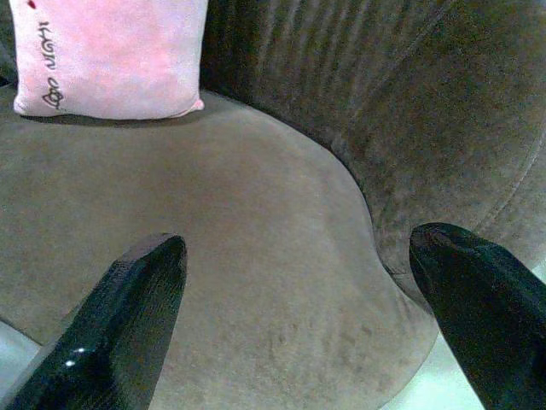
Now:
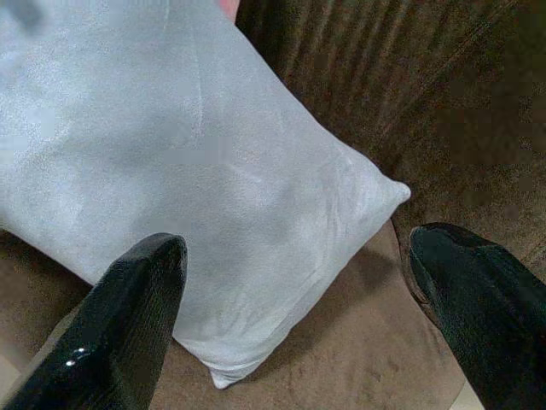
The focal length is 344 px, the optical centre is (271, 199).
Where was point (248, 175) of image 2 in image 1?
moved
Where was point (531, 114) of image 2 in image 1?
[484, 93]
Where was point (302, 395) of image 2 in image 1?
[282, 360]
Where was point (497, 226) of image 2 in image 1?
[456, 197]
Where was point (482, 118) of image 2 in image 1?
[442, 97]
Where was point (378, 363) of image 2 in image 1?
[352, 329]
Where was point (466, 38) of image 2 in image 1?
[427, 23]
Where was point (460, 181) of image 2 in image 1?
[424, 157]
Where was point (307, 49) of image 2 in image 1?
[279, 36]
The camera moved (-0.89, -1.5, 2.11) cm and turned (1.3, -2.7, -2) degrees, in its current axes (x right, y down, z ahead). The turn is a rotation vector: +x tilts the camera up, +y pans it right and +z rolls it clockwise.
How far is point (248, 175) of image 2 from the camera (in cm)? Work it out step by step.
In image 1: it moved, so can't triangulate
Estimated depth ≈ 25.3 cm
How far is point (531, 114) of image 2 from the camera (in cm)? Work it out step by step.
In image 1: (484, 93)
Lens distortion: small
Corrected for the turn = (484, 93) rotated by (-1.3, 2.7, 2) degrees = (509, 106)
Parallax in x = 509 - 531 = -22 px
Pixels from centre = 509 - 271 = 238 px
Depth = (focal length × move right - pixels from centre × move ahead) / parallax = (344 × (-0.89) - 238 × 2.11) / (-22) = (-306.16 - 502.18) / (-22) = -808.34 / (-22) = 36.7 cm
